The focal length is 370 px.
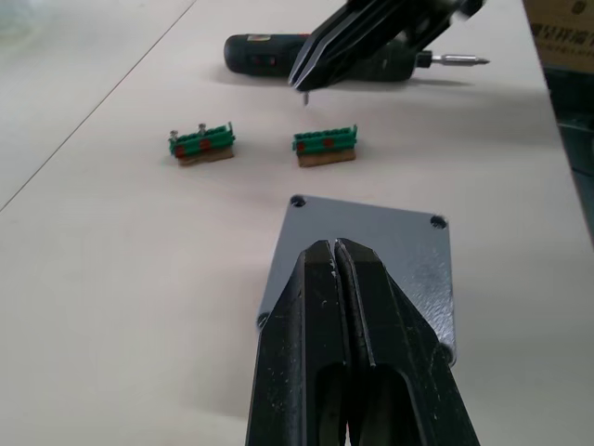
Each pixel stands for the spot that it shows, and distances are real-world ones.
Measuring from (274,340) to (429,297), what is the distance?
0.09 metres

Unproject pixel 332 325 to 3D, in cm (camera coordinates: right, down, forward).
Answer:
(0.6, 1.8, 6.2)

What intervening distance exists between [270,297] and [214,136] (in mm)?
166

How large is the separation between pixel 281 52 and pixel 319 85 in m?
0.09

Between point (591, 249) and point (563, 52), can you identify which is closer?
point (591, 249)

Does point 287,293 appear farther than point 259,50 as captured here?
No

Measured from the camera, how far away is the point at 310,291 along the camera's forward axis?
2.71 inches

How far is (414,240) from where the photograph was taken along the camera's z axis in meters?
0.15

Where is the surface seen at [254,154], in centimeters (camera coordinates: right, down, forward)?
(-3.2, -5.2, 28.3)

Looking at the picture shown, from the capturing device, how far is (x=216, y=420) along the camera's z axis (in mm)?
171

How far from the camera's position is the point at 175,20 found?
42.0 centimetres

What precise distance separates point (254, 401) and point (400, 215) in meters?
0.12

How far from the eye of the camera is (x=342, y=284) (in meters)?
0.07

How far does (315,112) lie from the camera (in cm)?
30.9

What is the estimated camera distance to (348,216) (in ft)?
0.53

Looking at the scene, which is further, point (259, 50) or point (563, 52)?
point (563, 52)

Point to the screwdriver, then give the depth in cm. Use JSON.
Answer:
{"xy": [278, 52], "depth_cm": 31.6}

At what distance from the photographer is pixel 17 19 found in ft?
1.40
